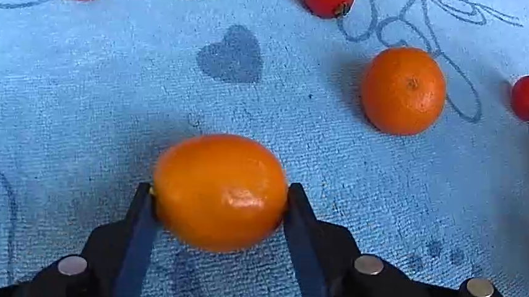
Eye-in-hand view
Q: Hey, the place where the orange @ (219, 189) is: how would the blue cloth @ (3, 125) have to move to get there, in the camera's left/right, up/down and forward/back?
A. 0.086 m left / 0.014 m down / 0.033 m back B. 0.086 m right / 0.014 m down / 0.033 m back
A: B. 0.086 m right / 0.014 m down / 0.033 m back
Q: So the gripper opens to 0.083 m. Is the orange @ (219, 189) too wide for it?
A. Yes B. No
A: B. No
